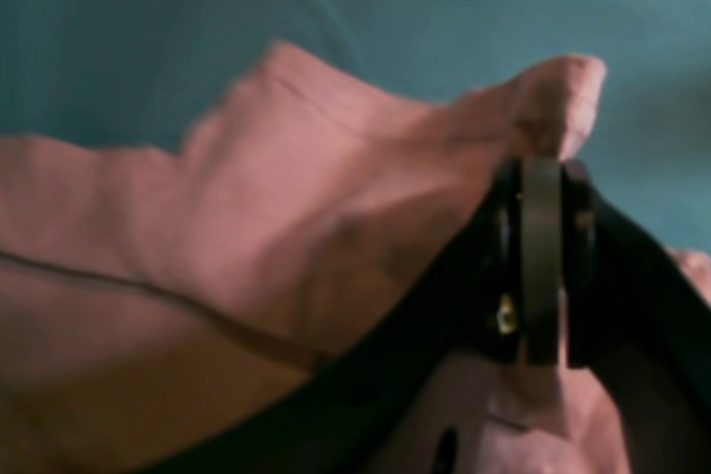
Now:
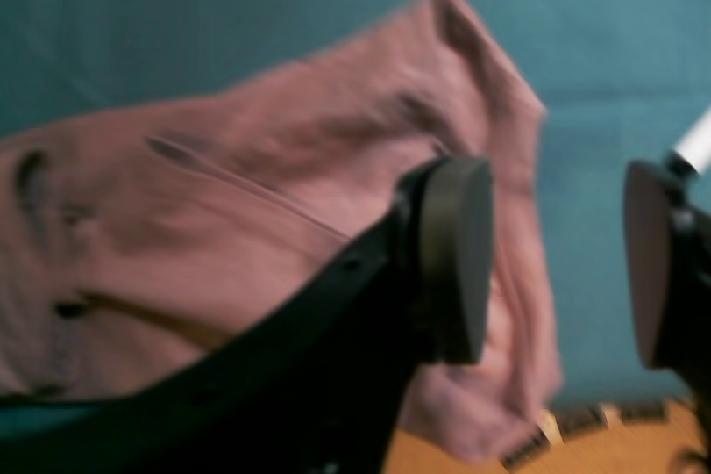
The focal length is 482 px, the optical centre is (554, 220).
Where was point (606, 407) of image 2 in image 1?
out of view
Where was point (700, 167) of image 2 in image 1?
out of view
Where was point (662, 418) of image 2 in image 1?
out of view
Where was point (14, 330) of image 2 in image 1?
out of view
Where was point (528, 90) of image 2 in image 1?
out of view
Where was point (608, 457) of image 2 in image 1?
out of view
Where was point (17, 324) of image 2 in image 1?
out of view
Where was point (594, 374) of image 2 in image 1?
out of view
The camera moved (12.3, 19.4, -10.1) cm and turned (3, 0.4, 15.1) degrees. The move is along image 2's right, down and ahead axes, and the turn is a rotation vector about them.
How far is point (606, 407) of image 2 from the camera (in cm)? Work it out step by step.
In image 1: out of view, so can't triangulate
Depth by eye ≈ 25.3 cm
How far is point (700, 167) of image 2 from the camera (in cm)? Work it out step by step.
In image 1: out of view, so can't triangulate
Depth by eye ≈ 25.8 cm
